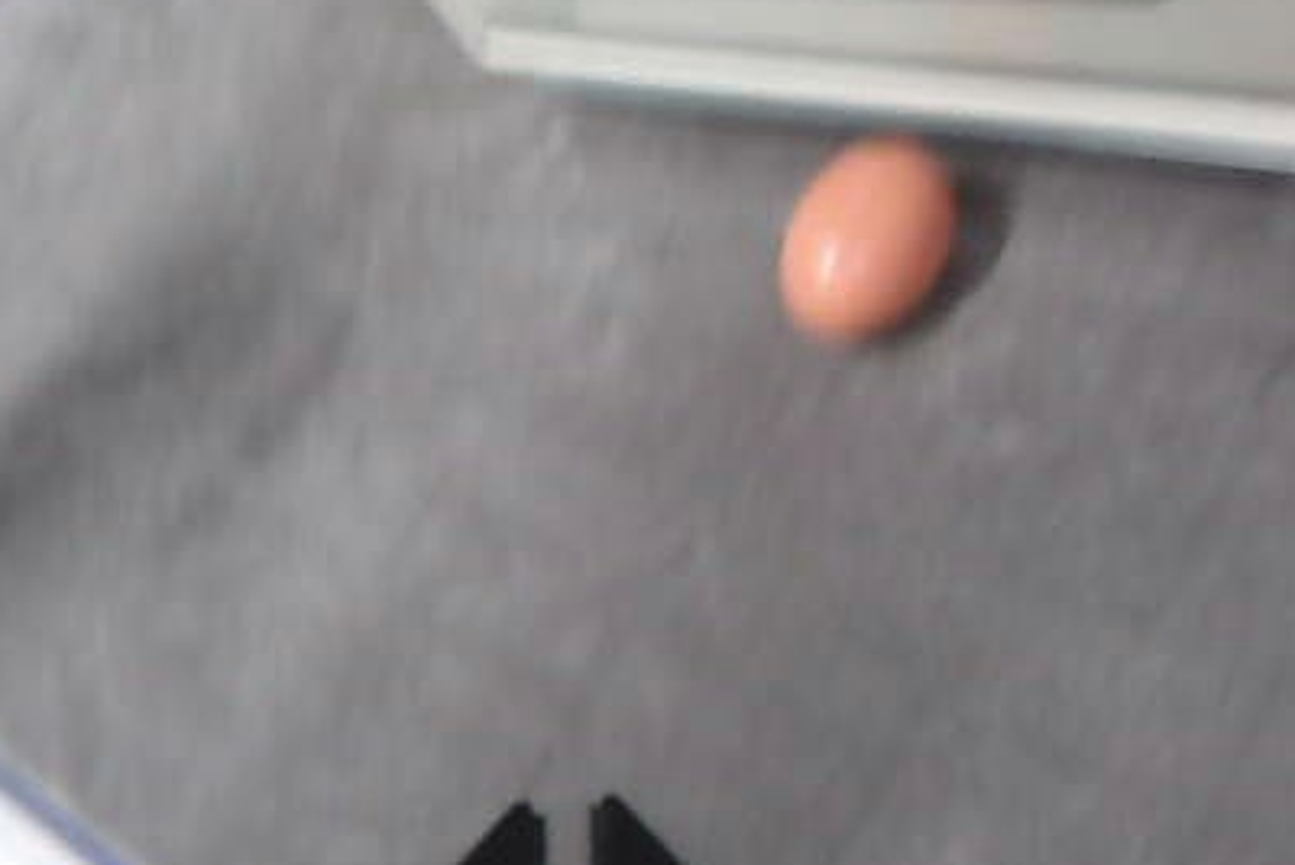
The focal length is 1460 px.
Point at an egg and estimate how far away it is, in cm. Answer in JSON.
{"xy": [875, 221], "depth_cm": 38.6}
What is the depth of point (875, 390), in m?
0.40
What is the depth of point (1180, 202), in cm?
38.0
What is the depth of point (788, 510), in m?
0.39
